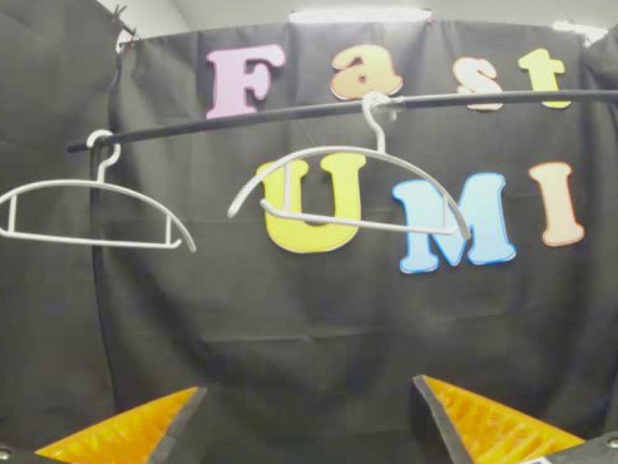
Of the pair the spot at [240, 292] and the spot at [265, 53], the one farther out is the spot at [265, 53].
The spot at [601, 70] sits 101 centimeters from the camera.
Taking depth into account, the spot at [217, 295] and the spot at [609, 284] are 114 centimeters apart.
From where the picture was taken, the spot at [217, 295] is about 113 centimeters away.
The spot at [400, 349] is at a depth of 104 centimeters.
